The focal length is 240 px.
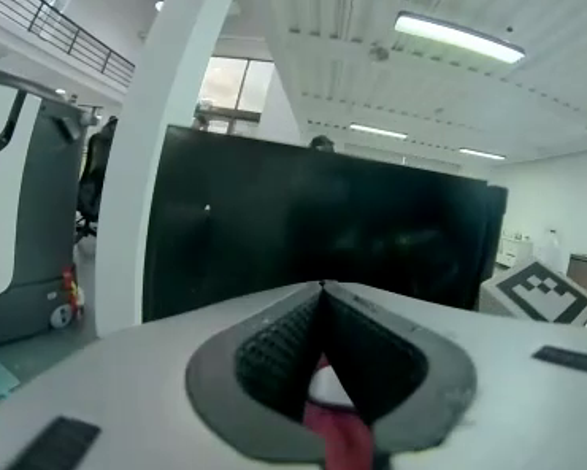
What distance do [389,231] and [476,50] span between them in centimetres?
226.8

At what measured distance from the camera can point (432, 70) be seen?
2.032 meters

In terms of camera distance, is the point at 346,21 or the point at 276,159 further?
the point at 346,21

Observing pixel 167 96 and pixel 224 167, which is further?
pixel 167 96

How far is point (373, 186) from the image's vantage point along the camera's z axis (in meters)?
0.216

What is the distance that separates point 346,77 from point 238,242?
361.2cm

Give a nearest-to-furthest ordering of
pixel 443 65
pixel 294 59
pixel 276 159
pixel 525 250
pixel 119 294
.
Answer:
pixel 276 159
pixel 119 294
pixel 443 65
pixel 294 59
pixel 525 250

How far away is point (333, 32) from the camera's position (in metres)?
1.964

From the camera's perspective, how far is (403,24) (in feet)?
4.064

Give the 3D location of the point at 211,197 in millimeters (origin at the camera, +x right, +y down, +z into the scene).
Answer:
(-80, -34, 229)

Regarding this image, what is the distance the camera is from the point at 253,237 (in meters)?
0.235

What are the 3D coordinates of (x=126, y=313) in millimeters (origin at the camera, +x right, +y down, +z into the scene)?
(-743, 388, 1009)

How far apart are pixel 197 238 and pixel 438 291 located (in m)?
0.255

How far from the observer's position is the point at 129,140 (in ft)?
2.831

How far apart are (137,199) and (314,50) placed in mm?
2453

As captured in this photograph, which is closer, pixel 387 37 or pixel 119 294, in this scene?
pixel 119 294

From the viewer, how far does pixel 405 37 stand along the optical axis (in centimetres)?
174.3

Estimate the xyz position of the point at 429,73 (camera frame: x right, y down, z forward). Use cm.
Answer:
(158.1, -178.5, 207.1)

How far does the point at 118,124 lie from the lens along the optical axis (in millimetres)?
863

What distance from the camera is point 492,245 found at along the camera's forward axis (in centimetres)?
22.5

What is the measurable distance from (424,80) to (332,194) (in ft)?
11.314

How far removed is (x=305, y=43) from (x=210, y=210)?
9.346 feet

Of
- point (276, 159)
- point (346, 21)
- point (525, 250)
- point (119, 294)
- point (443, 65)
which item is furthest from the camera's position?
point (525, 250)
